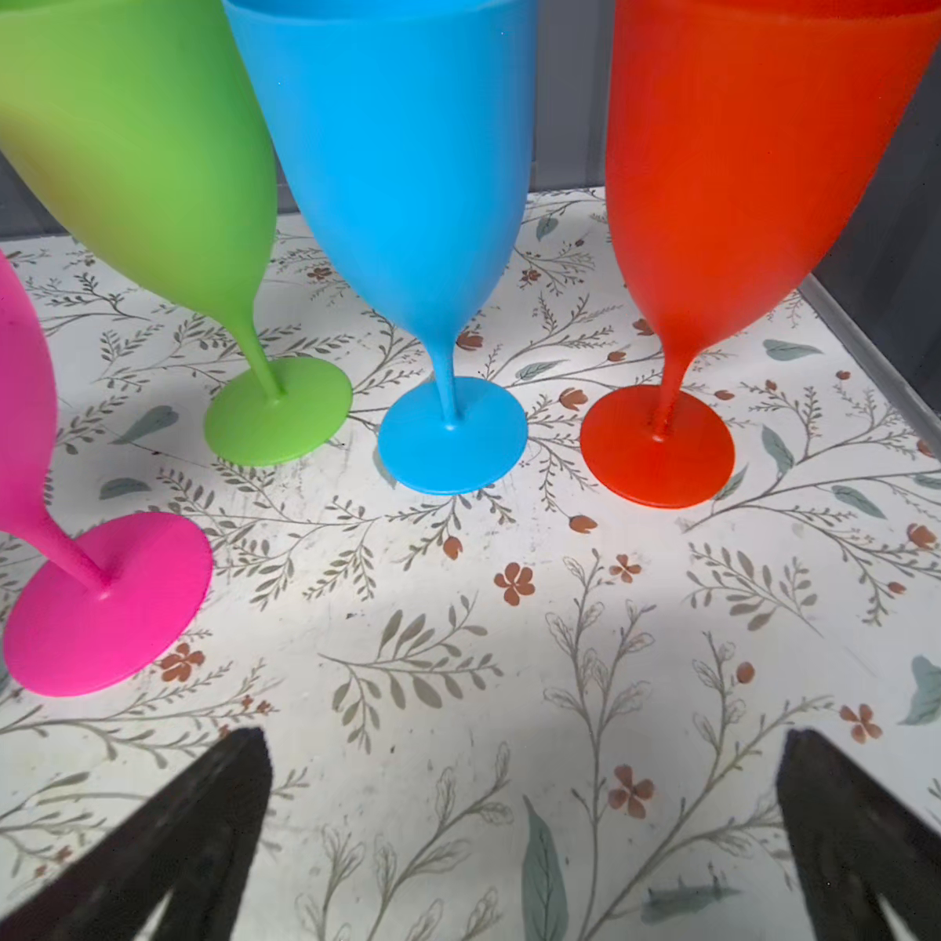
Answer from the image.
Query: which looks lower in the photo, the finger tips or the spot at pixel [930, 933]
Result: the spot at pixel [930, 933]
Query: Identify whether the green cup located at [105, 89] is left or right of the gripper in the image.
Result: left
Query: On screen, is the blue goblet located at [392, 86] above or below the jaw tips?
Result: above
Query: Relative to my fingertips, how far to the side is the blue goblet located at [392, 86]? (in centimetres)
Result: left: 2.9
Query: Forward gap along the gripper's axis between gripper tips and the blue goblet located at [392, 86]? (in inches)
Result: 3.3
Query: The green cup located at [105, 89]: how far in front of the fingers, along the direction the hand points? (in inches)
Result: 4.3
